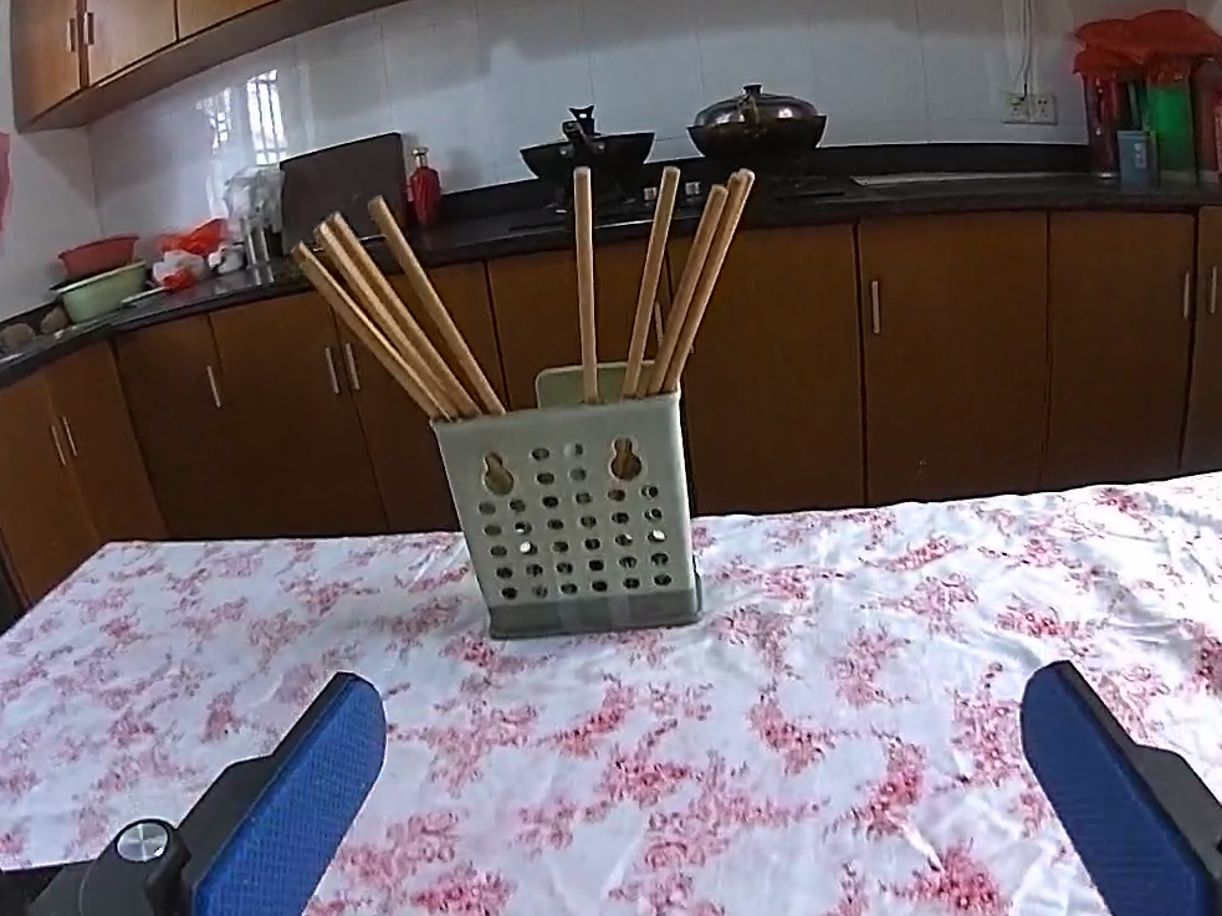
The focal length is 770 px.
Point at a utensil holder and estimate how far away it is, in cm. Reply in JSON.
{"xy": [571, 496], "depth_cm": 40.0}
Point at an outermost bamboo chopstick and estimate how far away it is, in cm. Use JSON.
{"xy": [744, 183], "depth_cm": 31.2}
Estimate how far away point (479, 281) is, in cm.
149.4
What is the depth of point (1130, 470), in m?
1.595
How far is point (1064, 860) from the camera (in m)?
0.247
